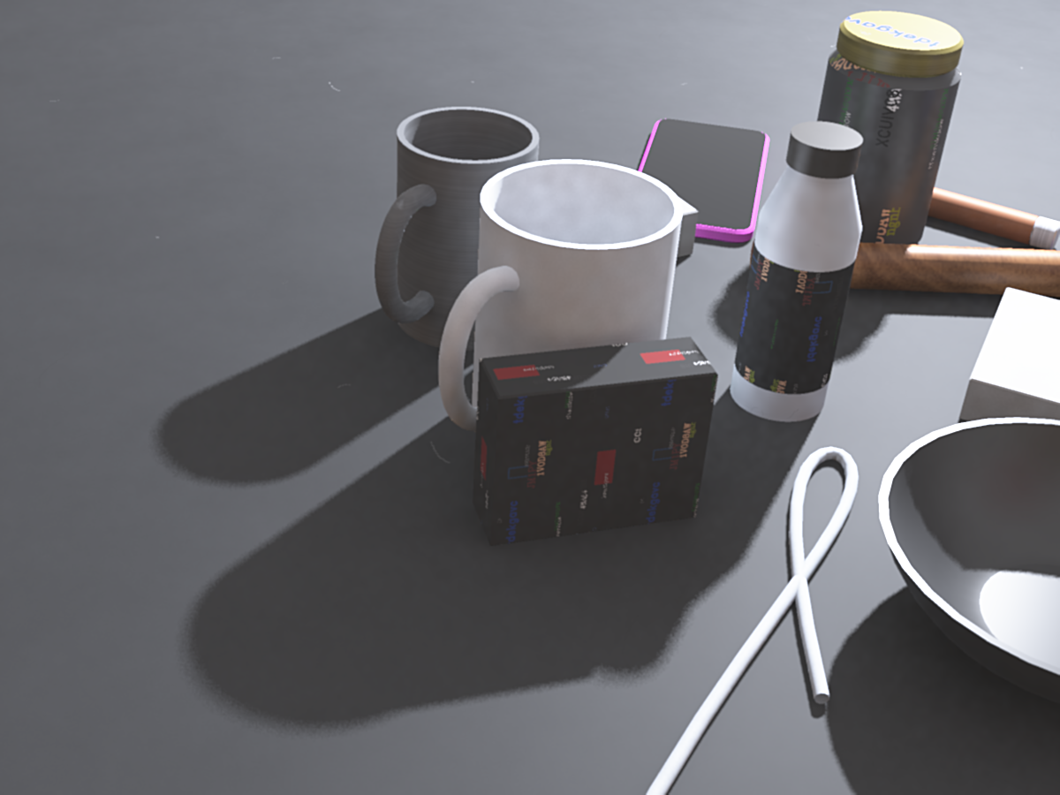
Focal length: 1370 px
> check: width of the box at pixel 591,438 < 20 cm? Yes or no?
yes
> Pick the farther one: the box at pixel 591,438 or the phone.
the phone
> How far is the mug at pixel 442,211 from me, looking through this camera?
approx. 62.5 cm
